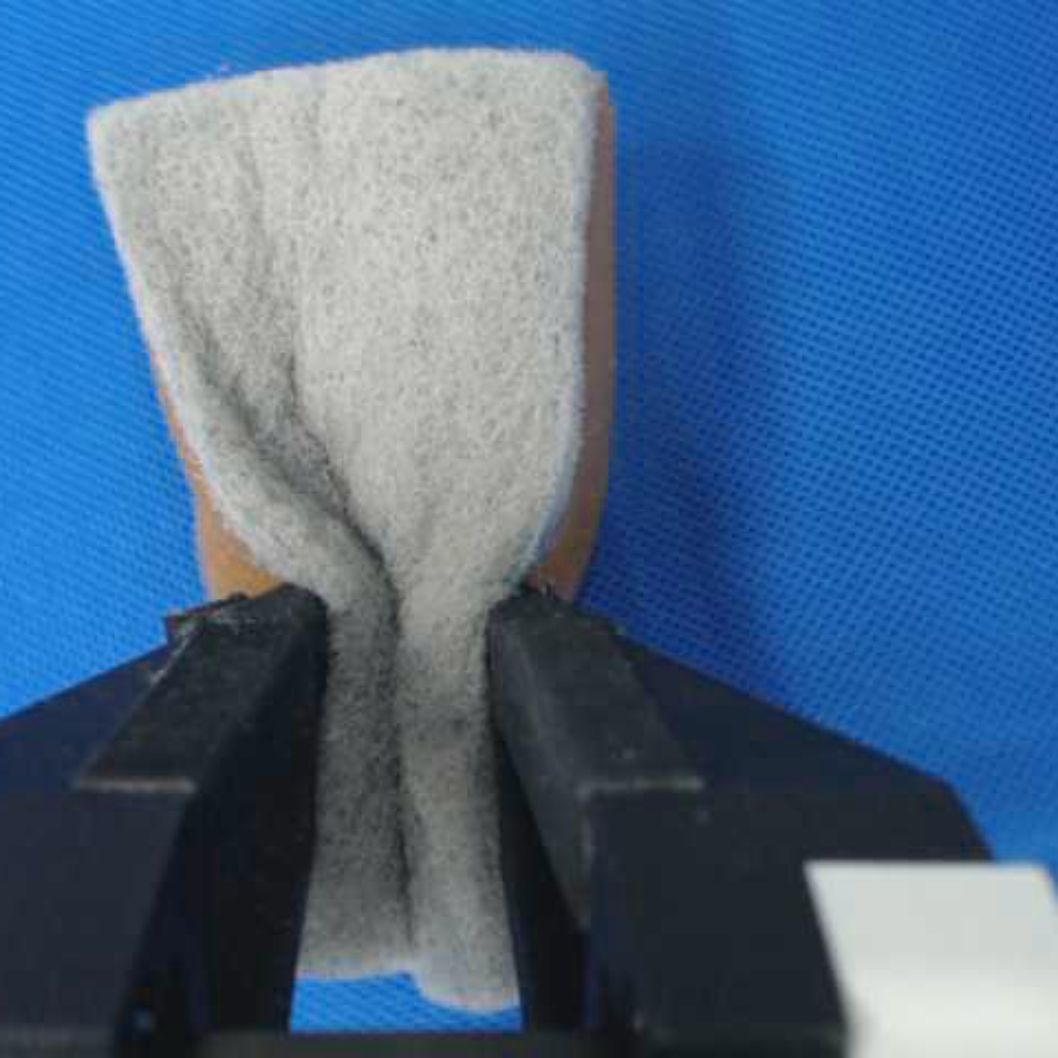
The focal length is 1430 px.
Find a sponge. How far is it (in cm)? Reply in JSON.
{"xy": [366, 329], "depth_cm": 15.5}
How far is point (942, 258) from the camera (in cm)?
17.9
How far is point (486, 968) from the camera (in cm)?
15.9
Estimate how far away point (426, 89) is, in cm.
15.3
